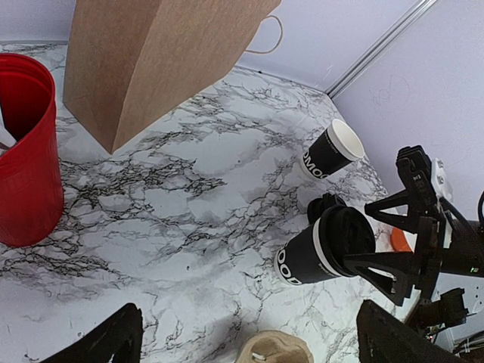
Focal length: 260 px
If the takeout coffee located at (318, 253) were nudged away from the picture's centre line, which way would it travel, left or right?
Right.
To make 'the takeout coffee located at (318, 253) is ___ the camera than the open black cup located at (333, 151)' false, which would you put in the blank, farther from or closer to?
Farther from.
